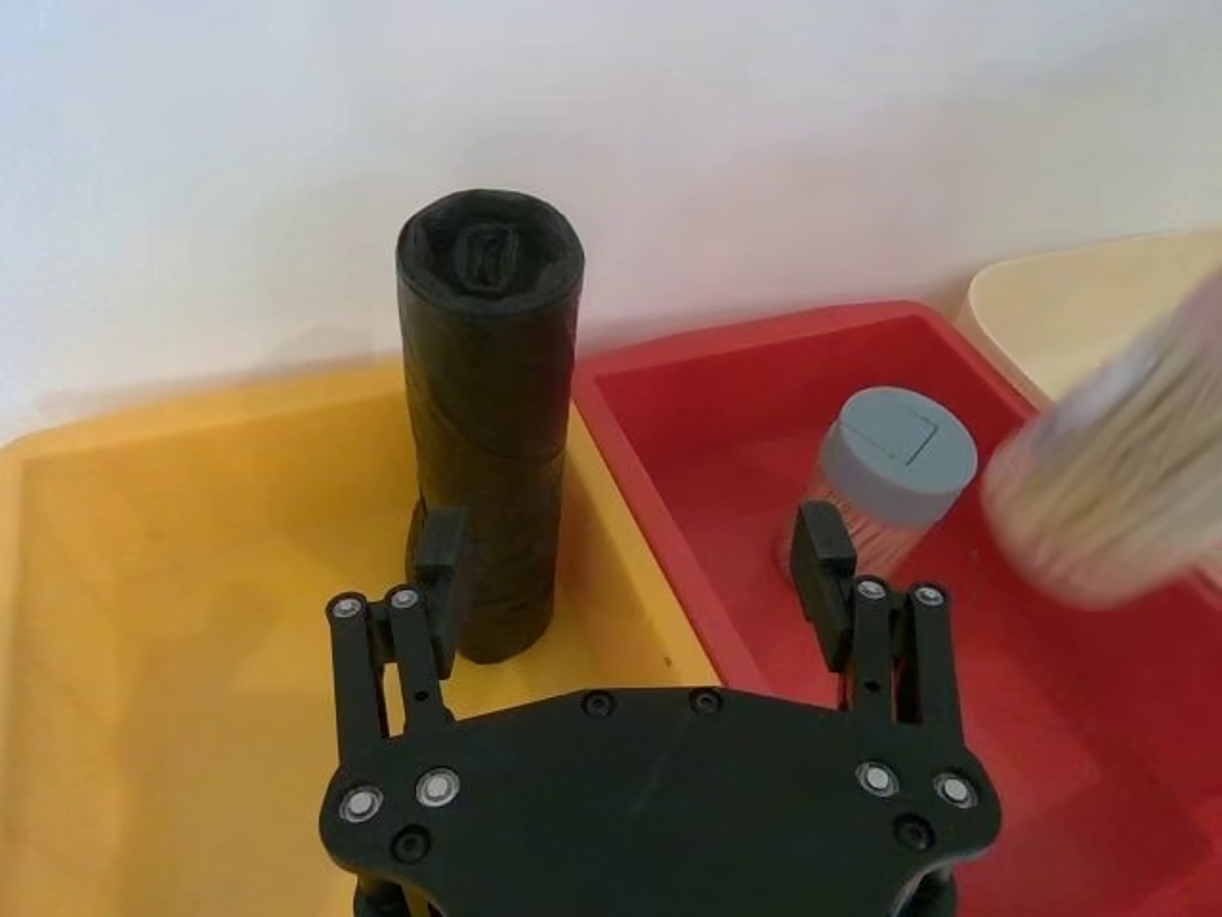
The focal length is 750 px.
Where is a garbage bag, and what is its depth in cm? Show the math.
Pixel: (489, 411)
Edge pixels: (413, 429), (568, 424)
Apparent size = sqrt((568 - 413)^2 + (429 - 424)^2) = 155 px
Real size ≈ 4.1 cm
Distance = focal length * real size / apparent size = 750 * 4.1 / 155 = 19.8 cm
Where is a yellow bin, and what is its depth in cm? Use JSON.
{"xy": [172, 631], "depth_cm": 26.4}
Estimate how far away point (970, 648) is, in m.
0.319
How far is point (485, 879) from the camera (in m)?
0.091
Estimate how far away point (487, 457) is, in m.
0.194
